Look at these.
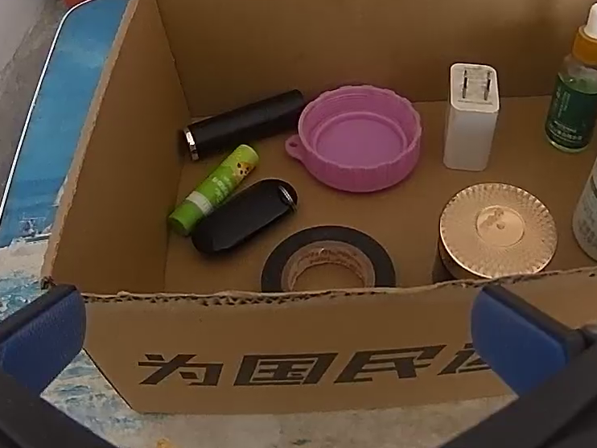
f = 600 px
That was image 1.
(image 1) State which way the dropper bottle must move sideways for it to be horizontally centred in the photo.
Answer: left
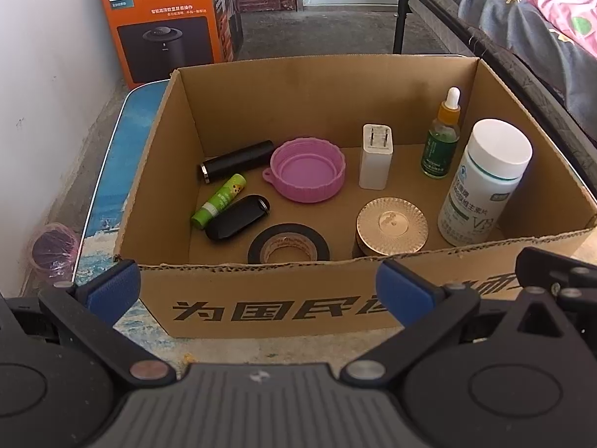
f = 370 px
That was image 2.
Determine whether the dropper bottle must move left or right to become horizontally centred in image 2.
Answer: left
